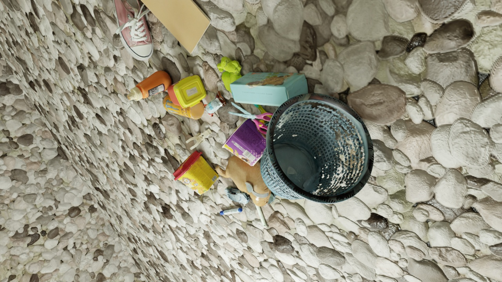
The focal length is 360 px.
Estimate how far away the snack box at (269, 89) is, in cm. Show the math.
Edge pixels: (230, 89), (308, 89)
Real size ≈ 17.8 cm
Apparent size = 308 - 230 = 78 px
Distance from the camera = focal length * real size / apparent size = 360 * 17.8 / 78 = 82.2 cm
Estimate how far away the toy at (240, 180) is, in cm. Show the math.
Edge pixels: (216, 165), (264, 205)
Real size ≈ 18.6 cm
Apparent size = sqrt((264 - 216)^2 + (205 - 165)^2) = 62 px
Distance from the camera = focal length * real size / apparent size = 360 * 18.6 / 62 = 108.0 cm
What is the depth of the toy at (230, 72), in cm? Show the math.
Edge pixels: (229, 58), (229, 91)
Real size ≈ 8.6 cm
Apparent size = 91 - 58 = 33 px
Distance from the camera = focal length * real size / apparent size = 360 * 8.6 / 33 = 93.8 cm
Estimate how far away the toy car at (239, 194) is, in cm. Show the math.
Edge pixels: (225, 188), (249, 201)
Real size ≈ 9.2 cm
Apparent size = sqrt((249 - 225)^2 + (201 - 188)^2) = 27 px
Distance from the camera = focal length * real size / apparent size = 360 * 9.2 / 27 = 122.7 cm
